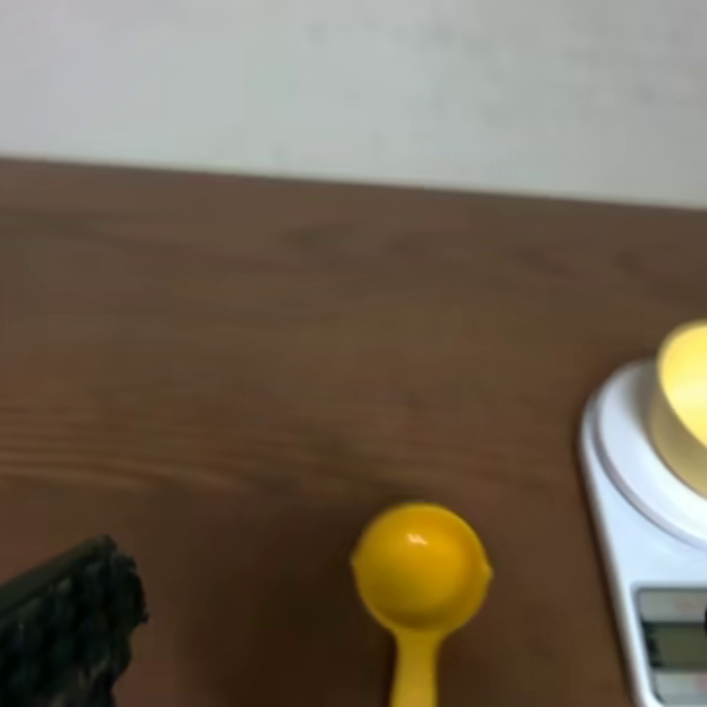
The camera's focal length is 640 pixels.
- If the hand keeps moving straight where it points, how far until the fingertips are level with the bright-yellow scoop at x=421, y=568 in cm? Just the number.
= 17.9
- Does the scale at x=662, y=527 lie on the left-hand or right-hand side of the gripper?
= right
- Along the gripper's forward direction, how far do the fingertips have left to the scale at x=662, y=527 in cm? Just the number.
= 20.5
- Give me the side offset to the bright-yellow scoop at x=421, y=568, measured from the fingertips. Measure in cm. Just the number. Positive means left.
= 0.4
